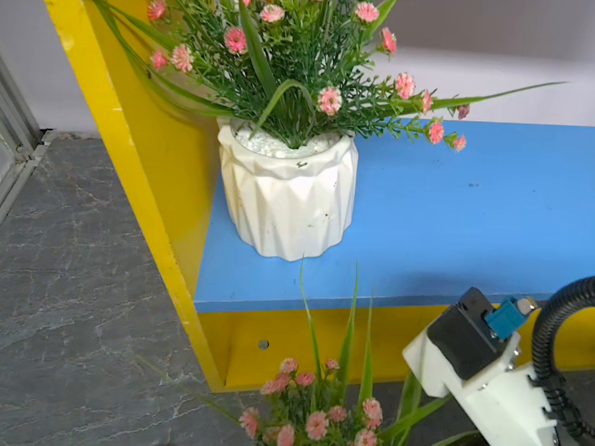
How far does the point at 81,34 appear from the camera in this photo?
0.514 feet

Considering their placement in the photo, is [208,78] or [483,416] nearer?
[483,416]

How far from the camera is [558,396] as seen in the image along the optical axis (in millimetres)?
137

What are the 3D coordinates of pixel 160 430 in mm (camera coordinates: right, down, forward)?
(-111, 164, 364)

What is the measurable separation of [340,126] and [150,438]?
0.29 metres

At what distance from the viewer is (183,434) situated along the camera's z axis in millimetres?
361

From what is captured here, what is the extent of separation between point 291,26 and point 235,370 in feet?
0.93

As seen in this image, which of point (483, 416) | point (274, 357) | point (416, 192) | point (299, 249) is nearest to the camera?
point (483, 416)

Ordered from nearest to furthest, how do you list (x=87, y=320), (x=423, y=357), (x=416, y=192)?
(x=423, y=357), (x=416, y=192), (x=87, y=320)

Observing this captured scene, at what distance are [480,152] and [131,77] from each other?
0.997 ft

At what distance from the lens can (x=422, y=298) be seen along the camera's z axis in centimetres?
27.4

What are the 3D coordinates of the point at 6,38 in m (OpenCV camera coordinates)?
(-0.337, -0.204, 0.564)

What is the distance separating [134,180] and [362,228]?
16.7cm

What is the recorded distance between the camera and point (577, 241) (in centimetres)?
29.7

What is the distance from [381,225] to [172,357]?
0.769ft

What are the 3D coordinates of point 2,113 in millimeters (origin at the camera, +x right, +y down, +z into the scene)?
(-361, -127, 593)

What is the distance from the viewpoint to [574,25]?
1.644 ft

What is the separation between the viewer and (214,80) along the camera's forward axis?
0.692 ft

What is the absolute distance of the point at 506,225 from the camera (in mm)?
310

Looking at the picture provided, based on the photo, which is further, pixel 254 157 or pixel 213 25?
pixel 254 157

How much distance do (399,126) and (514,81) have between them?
1.537 ft

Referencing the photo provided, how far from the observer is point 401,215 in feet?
1.05

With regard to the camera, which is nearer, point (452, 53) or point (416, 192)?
point (416, 192)
